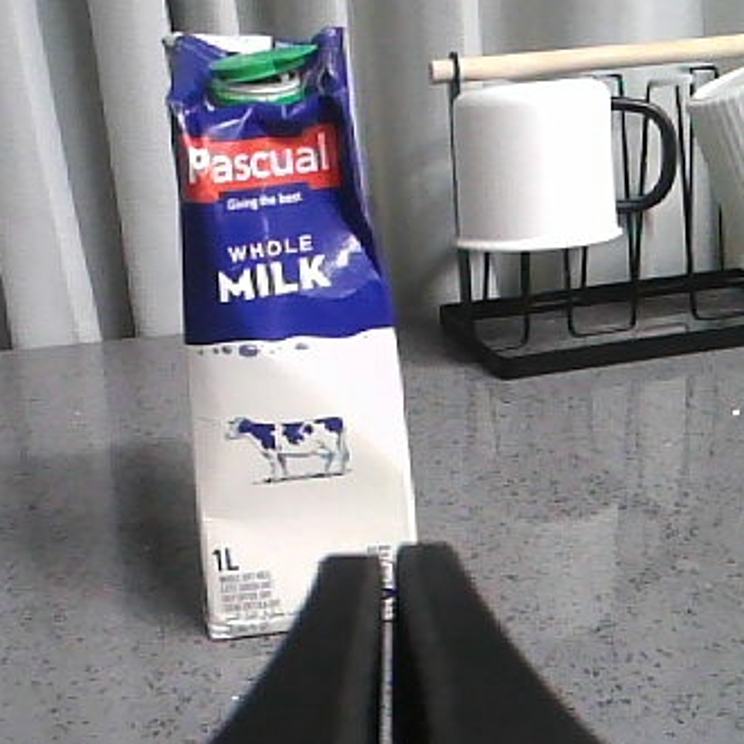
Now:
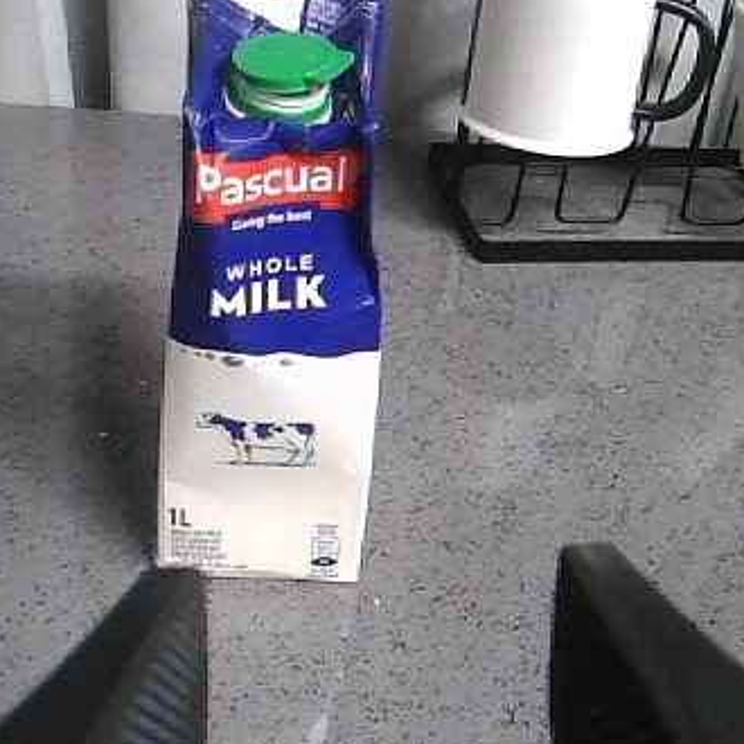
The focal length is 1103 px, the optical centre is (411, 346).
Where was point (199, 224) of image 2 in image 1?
[196, 205]
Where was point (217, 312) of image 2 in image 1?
[226, 296]
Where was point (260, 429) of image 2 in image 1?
[289, 431]
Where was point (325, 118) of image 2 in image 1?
[299, 99]
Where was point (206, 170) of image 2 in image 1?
[195, 152]
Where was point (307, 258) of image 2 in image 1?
[306, 239]
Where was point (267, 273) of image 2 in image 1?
[268, 256]
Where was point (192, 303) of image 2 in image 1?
[202, 293]
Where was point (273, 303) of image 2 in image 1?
[280, 286]
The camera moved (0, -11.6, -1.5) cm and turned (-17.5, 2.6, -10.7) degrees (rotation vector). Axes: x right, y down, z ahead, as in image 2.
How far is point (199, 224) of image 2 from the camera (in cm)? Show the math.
In image 1: (196, 205)
Lens distortion: small
Without the rotation = (196, 205) rotated by (17.5, -2.6, 10.7) degrees = (187, -214)
Parallax in y = -214 - 224 = -438 px
Pixels from centre = -214 - 346 = -560 px
Depth = (focal length · move down - pixels from centre · move ahead) / parallax = (1103 · (-11.6) - (-560) · (-1.5)) / (-438) = (-12794.8 - 840) / (-438) = -13634.8 / (-438) = 31.1 cm
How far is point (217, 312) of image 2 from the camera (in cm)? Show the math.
In image 1: (226, 296)
Lens distortion: small
Without the rotation = (226, 296) rotated by (17.5, -2.6, 10.7) degrees = (206, -100)
Parallax in y = -100 - 312 = -412 px
Pixels from centre = -100 - 346 = -446 px
Depth = (focal length · move down - pixels from centre · move ahead) / parallax = (1103 · (-11.6) - (-446) · (-1.5)) / (-412) = (-12794.8 - 669) / (-412) = -13463.8 / (-412) = 32.7 cm
